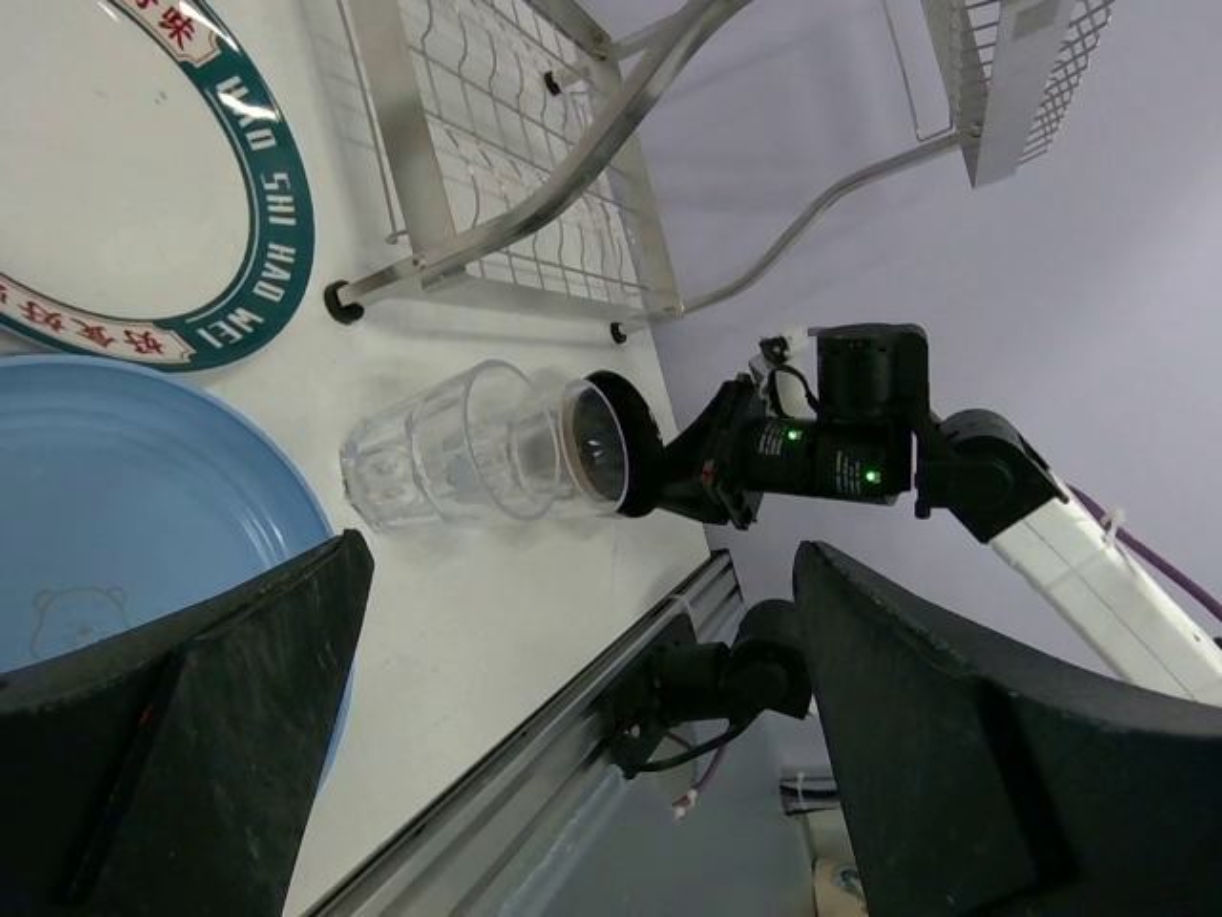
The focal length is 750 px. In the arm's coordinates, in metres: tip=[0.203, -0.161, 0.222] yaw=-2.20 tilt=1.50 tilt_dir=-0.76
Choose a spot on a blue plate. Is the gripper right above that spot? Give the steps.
Blue plate: pixel (146, 501)
Going straight down, the gripper lands at: (15, 676)
Gap right in the picture: about 0.017 m
Gap up in the picture: about 0.070 m
Picture right, in the arm's axes = (cos(yaw), sin(yaw)) = (cos(-2.20), sin(-2.20)) = (-0.589, -0.808)
Picture up, in the arm's axes = (-sin(yaw), cos(yaw)) = (0.808, -0.589)
Move = gap right * picture right + gap up * picture up = 0.017 * (-0.589, -0.808) + 0.070 * (0.808, -0.589) = (0.047, -0.055) m
New position = tip + move = (0.203, -0.161) + (0.047, -0.055) = (0.250, -0.216) m
Length of the move = sqrt(0.047^2 + (-0.055)^2) = 0.072 m
Lined up (within 0.02 m)? 0.072 >= 0.02, so no
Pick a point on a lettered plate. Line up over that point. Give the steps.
Lettered plate: pixel (159, 220)
Going straight down, the gripper lands at: (15, 676)
Gap right in the picture: about -0.020 m (measured parallel to the ground, though from here the point appears right of the landing spot)
Gap up in the picture: about 0.192 m
Picture right, in the arm's axes = (cos(yaw), sin(yaw)) = (cos(-2.20), sin(-2.20)) = (-0.589, -0.808)
Picture up, in the arm's axes = (-sin(yaw), cos(yaw)) = (0.808, -0.589)
Move = gap right * picture right + gap up * picture up = -0.020 * (-0.589, -0.808) + 0.192 * (0.808, -0.589) = (0.167, -0.097) m
New position = tip + move = (0.203, -0.161) + (0.167, -0.097) = (0.370, -0.258) m
Length of the move = sqrt(0.167^2 + (-0.097)^2) = 0.193 m
Already lined up (within 0.02 m)? 0.193 >= 0.02, so no
